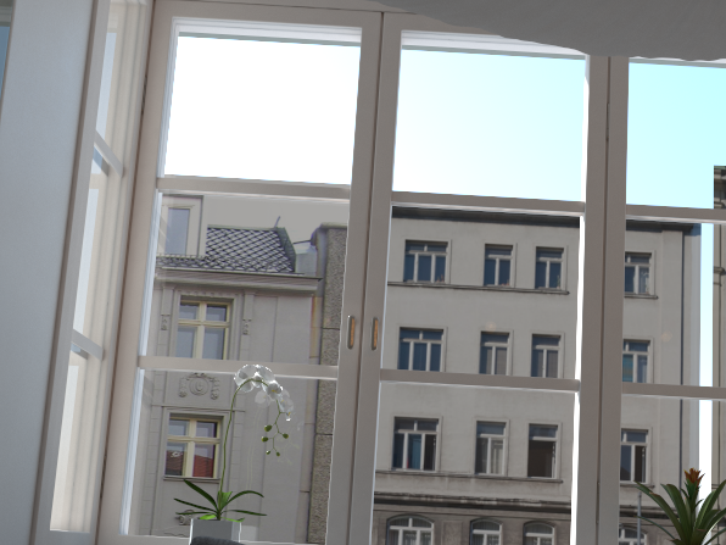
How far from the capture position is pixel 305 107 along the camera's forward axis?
3070 centimetres

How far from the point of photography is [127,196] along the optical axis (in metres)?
3.16

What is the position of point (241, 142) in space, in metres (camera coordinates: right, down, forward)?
(-3.37, -3.62, 31.00)

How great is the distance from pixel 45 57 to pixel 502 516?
184ft

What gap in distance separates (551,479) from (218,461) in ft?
60.7

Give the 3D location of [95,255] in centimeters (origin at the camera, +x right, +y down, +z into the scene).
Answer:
(-777, -46, 3223)

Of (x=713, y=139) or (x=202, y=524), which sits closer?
(x=202, y=524)

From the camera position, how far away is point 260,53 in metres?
30.8

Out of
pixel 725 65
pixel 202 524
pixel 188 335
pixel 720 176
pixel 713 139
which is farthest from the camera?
pixel 188 335

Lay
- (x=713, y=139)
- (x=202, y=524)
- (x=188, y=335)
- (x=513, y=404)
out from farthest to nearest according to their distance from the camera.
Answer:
(x=188, y=335)
(x=513, y=404)
(x=713, y=139)
(x=202, y=524)

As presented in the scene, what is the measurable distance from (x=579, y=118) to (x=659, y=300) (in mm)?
29714

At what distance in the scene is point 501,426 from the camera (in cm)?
5777

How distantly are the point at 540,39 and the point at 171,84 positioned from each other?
4016 centimetres

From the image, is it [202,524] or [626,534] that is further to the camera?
[626,534]

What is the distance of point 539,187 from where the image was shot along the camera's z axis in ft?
94.8

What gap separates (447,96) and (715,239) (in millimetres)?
28093

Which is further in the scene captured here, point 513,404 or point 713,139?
point 513,404

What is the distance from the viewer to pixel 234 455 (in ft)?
197

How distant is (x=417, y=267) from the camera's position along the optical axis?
6102cm

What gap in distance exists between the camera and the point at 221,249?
62.6m

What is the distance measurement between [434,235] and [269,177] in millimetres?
30842

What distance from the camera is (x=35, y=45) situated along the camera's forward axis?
245cm

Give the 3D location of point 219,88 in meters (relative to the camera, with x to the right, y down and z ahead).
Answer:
(-3.97, -5.10, 31.05)
